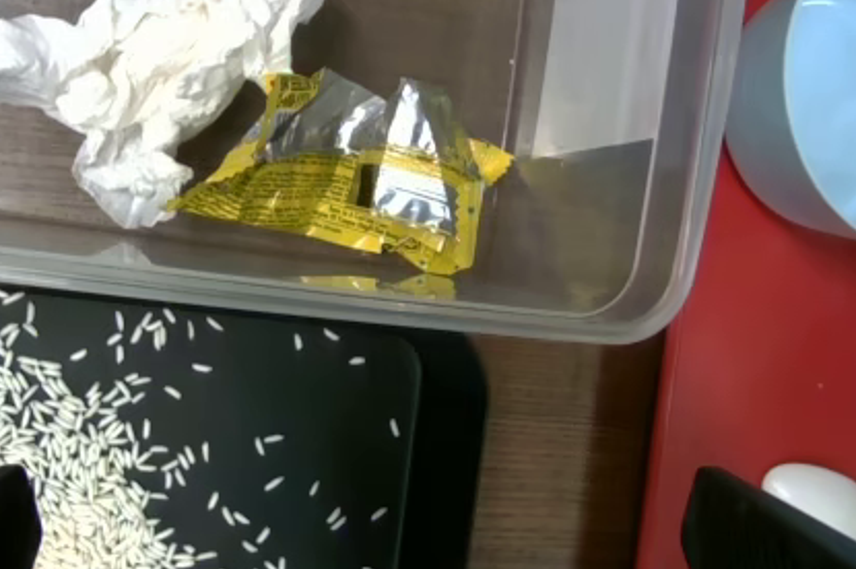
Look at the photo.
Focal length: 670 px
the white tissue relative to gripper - 6.7cm left; 3.6cm up; 12.6cm forward
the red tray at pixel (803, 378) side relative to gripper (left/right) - right
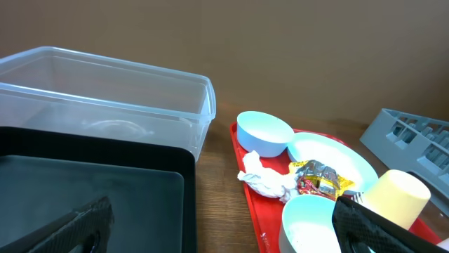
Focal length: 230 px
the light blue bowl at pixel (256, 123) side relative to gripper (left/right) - right
